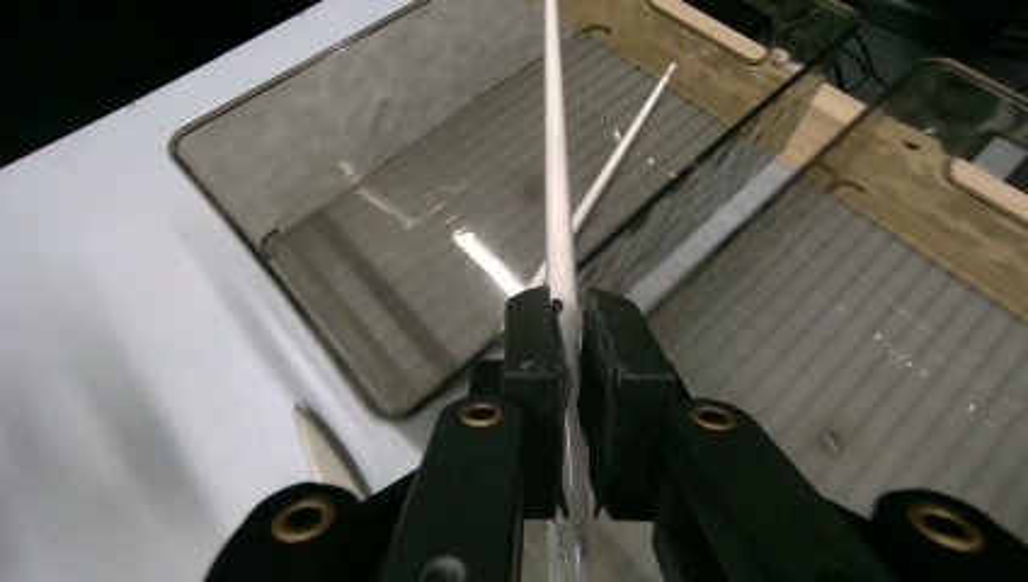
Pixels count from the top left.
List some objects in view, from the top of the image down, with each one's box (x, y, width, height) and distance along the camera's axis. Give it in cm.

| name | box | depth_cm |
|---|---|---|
| transparent gray plastic bin | [172, 0, 684, 417] | 29.1 |
| transparent gray plastic bin | [647, 61, 381, 477] | 24.1 |

